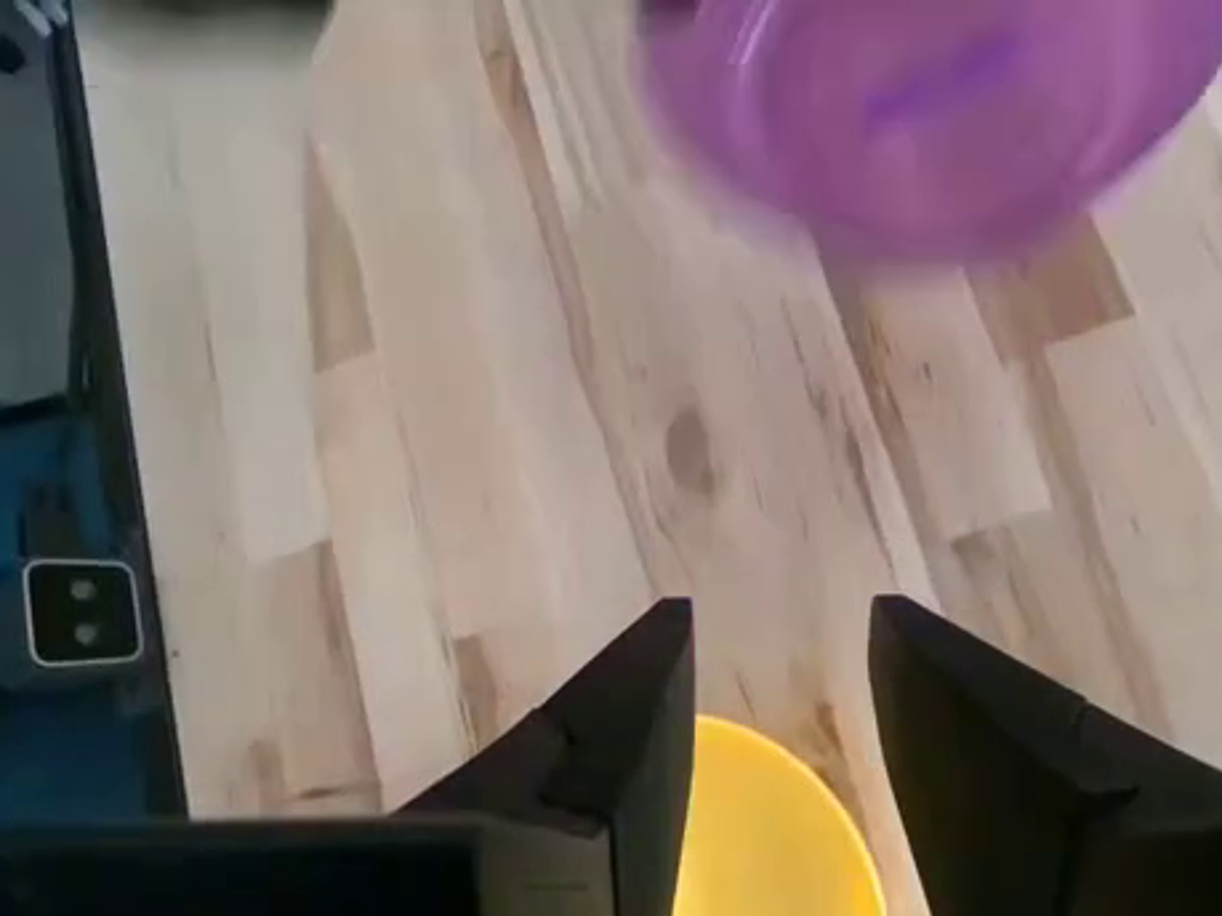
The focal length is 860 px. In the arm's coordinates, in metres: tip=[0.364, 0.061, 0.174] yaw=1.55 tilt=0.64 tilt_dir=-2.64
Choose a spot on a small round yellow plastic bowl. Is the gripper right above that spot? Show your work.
Small round yellow plastic bowl: at (781, 901)
Where the gripper would land: (946, 641)
Gap right in the picture: about -0.055 m
Gap up in the picture: about -0.084 m
Picture right, in the arm's axes = (cos(yaw), sin(yaw)) = (cos(1.55), sin(1.55)) = (0.021, 1.000)
Picture up, in the arm's axes = (-sin(yaw), cos(yaw)) = (-1.000, 0.021)
Move = gap right * picture right + gap up * picture up = -0.055 * (0.021, 1.000) + (-0.084) * (-1.000, 0.021) = (0.083, -0.057) m
Goal = tip + move = (0.364, 0.061) + (0.083, -0.057) = (0.447, 0.004) m
Length of the move = sqrt(0.083^2 + (-0.057)^2) = 0.101 m
Lined up (within 0.02 m)? 0.101 >= 0.02, so no
